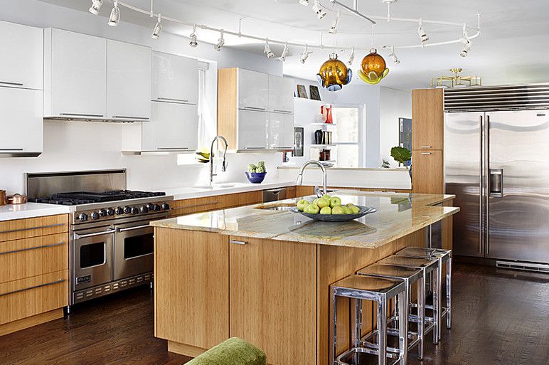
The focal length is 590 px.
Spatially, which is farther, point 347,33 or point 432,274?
point 347,33

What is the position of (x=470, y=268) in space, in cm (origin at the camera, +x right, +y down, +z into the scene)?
(212, 93, 644)

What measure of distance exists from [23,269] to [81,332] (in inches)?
24.6

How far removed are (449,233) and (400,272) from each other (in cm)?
332

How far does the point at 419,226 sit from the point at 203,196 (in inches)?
115

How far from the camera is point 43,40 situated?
183 inches

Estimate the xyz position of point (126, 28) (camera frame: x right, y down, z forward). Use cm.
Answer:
(-148, -155, 584)

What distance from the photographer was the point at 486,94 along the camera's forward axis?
21.0 ft

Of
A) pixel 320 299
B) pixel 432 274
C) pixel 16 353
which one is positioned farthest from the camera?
pixel 432 274

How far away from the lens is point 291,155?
947 cm

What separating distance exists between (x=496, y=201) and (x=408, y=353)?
3183 millimetres

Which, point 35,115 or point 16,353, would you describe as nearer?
point 16,353

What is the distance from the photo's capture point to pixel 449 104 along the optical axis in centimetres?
659

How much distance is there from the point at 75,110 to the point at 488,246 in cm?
453

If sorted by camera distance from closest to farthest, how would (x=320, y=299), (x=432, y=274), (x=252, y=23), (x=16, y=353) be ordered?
(x=320, y=299)
(x=16, y=353)
(x=432, y=274)
(x=252, y=23)

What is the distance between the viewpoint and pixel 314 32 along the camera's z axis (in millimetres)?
6226

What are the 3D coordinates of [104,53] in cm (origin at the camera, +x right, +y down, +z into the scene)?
(-149, -113, 510)

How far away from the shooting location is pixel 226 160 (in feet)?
23.9

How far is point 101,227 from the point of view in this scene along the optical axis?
189 inches

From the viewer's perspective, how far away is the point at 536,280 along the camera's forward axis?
232 inches

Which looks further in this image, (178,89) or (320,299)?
(178,89)

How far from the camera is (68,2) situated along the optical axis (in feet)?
16.5

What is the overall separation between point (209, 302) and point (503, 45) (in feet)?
17.8
